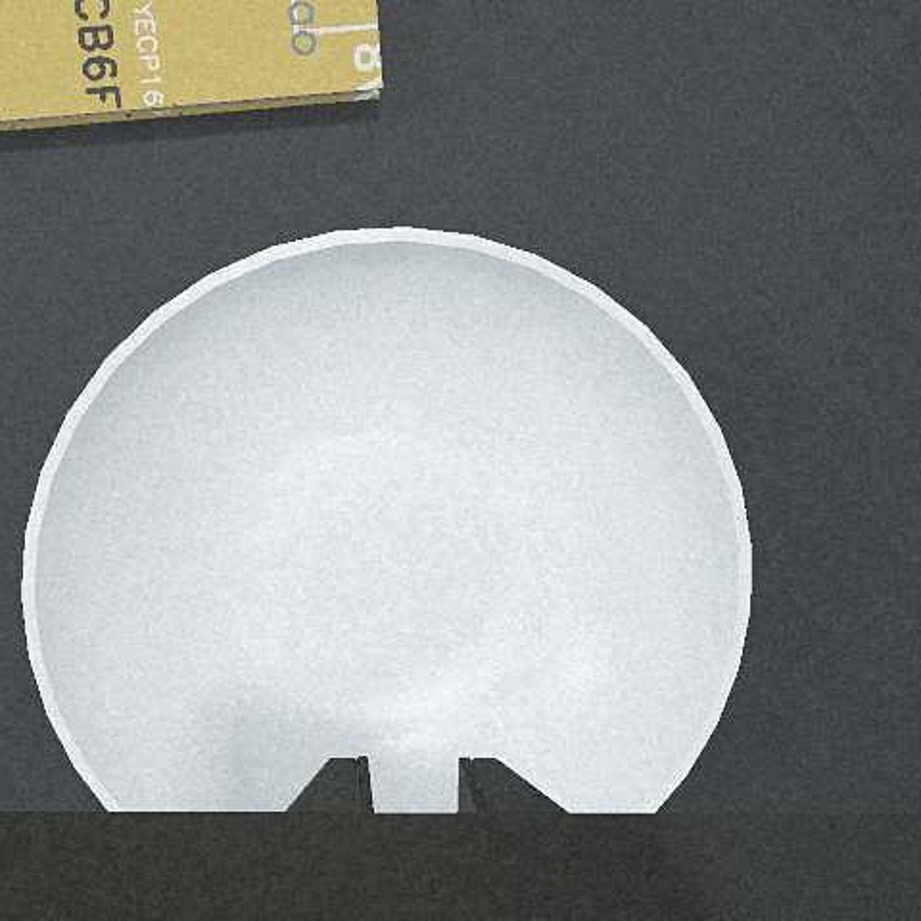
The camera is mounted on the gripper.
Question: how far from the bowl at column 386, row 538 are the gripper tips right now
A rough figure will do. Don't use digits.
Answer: six inches

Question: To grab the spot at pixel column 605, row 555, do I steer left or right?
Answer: right

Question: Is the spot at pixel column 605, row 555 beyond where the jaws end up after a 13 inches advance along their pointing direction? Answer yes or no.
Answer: no

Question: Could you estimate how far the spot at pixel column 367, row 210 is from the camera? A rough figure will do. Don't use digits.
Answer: ten inches

